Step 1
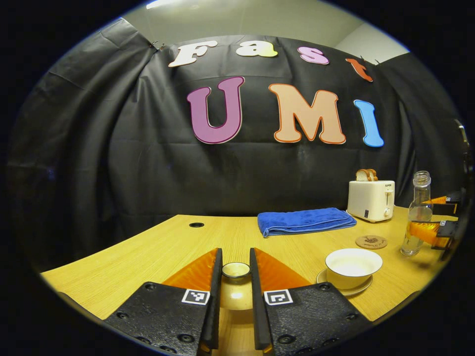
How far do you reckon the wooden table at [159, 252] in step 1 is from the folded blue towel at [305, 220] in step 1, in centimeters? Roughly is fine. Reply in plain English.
That's roughly 48 cm.
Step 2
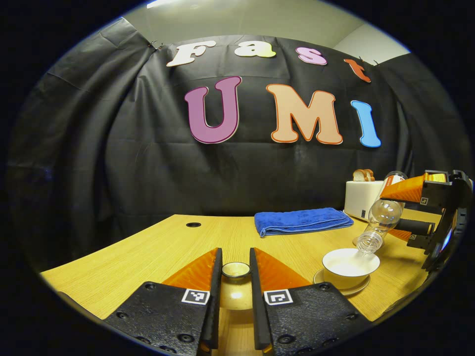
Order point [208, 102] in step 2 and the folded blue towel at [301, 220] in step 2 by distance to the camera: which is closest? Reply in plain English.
The folded blue towel at [301, 220] in step 2, by the look of it.
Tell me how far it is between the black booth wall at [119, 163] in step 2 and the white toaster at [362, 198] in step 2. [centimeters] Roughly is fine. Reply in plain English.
Around 95 cm.
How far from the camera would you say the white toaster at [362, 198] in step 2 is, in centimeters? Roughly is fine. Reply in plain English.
About 46 cm.
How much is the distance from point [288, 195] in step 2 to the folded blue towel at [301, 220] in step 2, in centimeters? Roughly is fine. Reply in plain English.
16 cm or so.
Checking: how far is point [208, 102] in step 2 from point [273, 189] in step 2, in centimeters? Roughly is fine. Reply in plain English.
53 cm
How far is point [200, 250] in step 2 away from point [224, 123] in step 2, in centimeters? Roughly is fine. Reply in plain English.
Around 54 cm, point to point.
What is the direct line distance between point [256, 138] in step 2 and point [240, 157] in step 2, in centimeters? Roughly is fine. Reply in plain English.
I get 11 cm.
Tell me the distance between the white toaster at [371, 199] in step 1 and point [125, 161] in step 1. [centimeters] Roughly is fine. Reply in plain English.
It's about 94 cm.
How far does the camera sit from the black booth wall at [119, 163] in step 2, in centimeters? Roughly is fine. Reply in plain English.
49 cm or so.
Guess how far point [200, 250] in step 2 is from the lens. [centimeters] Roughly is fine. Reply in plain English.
Estimated at 33 cm.
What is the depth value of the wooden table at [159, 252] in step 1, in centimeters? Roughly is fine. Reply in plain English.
Maybe 30 cm.
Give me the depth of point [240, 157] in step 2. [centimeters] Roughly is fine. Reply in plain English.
Roughly 66 cm from the viewpoint.
